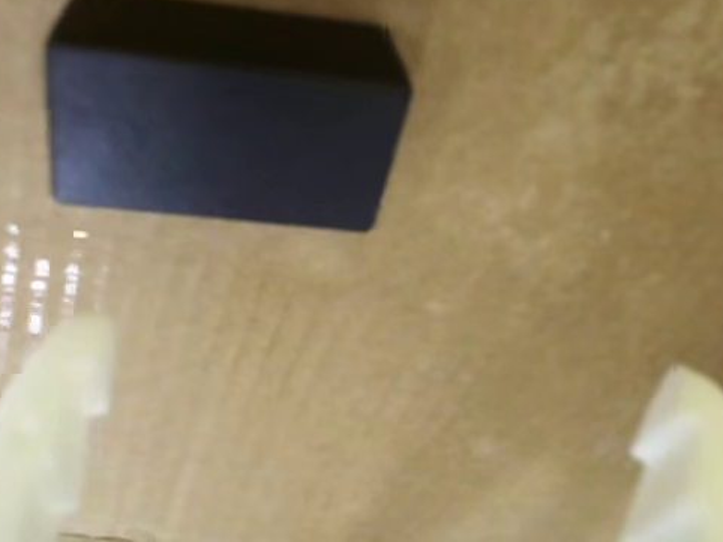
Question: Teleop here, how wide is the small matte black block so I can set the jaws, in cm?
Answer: 2.2

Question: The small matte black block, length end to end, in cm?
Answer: 3.4

